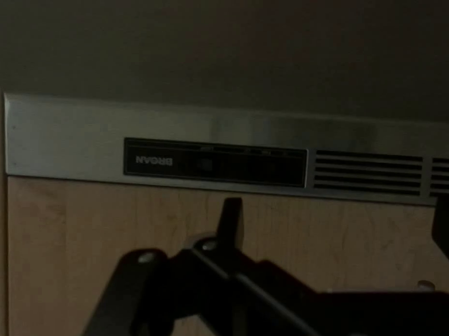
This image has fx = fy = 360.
Measure the black rectangular control panel seen at (x=216, y=163) to the silvery metal range hood seen at (x=62, y=131), straight line.
4.9 in
To pick up the black rectangular control panel, how wide is it across?
1.2 in
What would the black rectangular control panel measure tip to tip?
5.6 in
How far does the silvery metal range hood lie from the point of view of this shot?
11.0 in
How far is the black rectangular control panel from me, looking through this camera?
10.9 in
